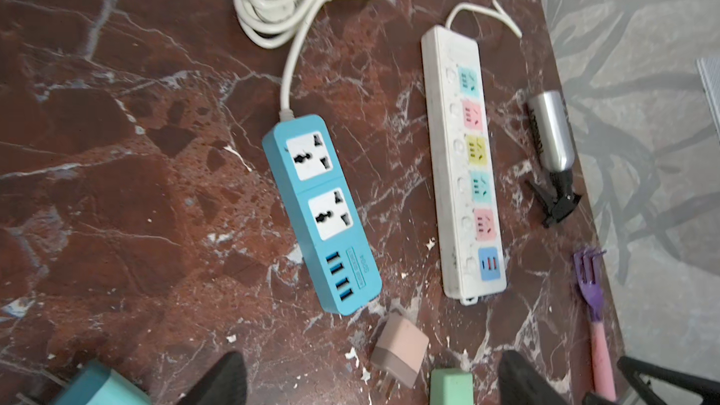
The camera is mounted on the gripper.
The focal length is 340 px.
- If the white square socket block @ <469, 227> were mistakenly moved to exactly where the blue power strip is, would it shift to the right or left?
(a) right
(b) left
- b
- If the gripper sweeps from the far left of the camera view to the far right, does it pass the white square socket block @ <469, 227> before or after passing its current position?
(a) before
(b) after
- b
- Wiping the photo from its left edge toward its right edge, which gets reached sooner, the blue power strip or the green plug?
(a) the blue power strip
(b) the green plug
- a
